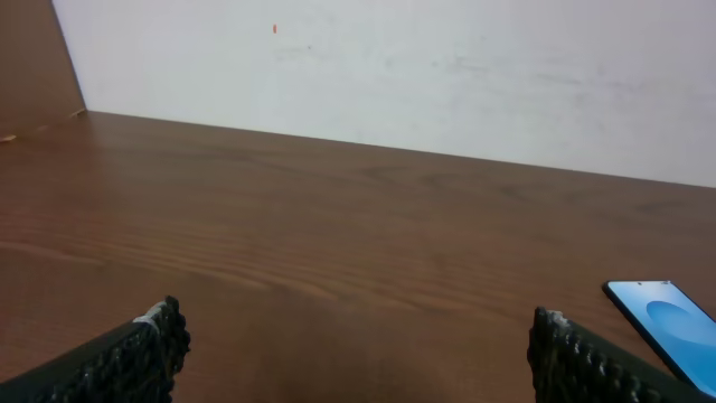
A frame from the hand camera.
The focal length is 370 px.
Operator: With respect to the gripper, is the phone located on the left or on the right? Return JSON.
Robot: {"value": "right"}
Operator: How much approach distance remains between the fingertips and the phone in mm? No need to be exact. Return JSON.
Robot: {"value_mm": 168}
